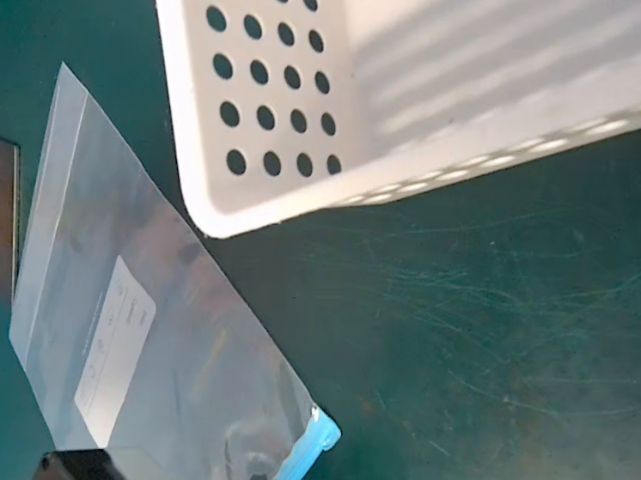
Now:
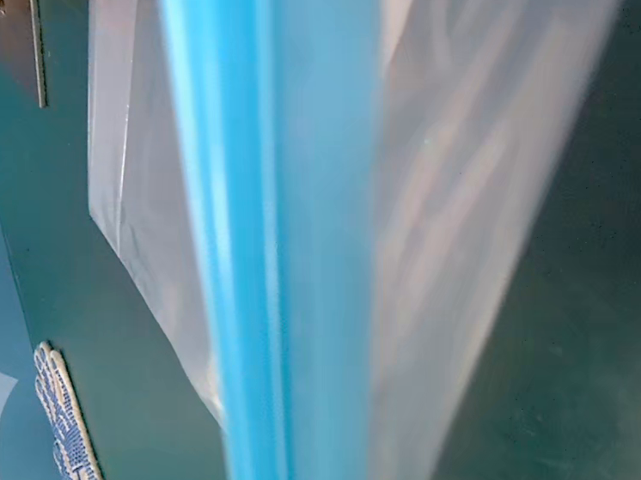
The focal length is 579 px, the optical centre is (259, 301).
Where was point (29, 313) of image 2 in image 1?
out of view
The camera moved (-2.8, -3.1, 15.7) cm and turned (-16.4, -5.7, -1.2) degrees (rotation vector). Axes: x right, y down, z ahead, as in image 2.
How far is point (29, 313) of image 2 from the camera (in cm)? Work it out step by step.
Same point in image 1: out of view, so can't triangulate
Estimated depth ≈ 63.4 cm
